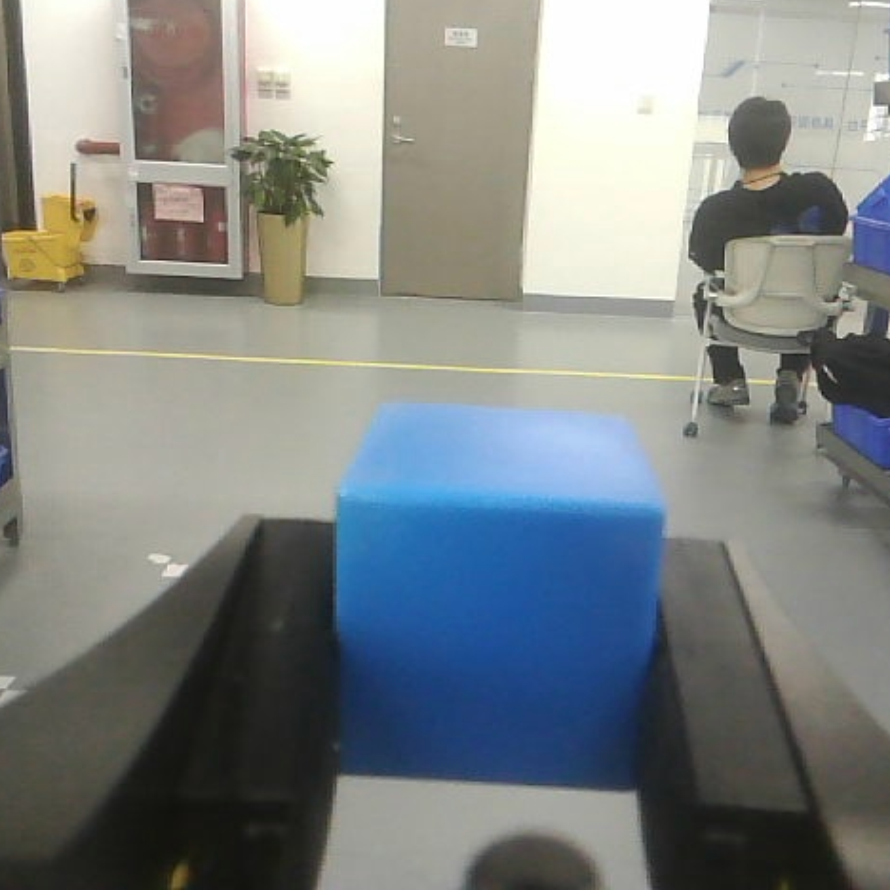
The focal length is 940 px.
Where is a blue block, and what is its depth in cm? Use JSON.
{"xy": [499, 529], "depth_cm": 9.0}
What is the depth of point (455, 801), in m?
1.58
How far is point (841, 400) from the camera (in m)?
2.69
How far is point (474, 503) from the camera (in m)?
0.09
